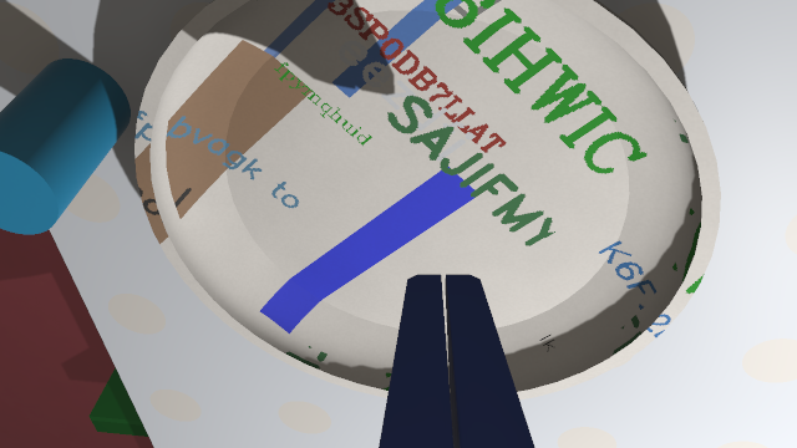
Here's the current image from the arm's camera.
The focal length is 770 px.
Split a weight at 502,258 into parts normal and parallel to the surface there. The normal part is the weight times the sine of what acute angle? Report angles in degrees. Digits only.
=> 90
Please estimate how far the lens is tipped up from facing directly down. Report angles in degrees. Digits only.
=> 42
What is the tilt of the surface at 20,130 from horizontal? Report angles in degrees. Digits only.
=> 90
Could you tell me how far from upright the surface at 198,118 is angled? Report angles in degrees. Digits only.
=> 64
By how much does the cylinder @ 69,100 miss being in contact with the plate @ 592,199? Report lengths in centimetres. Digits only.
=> 0.8
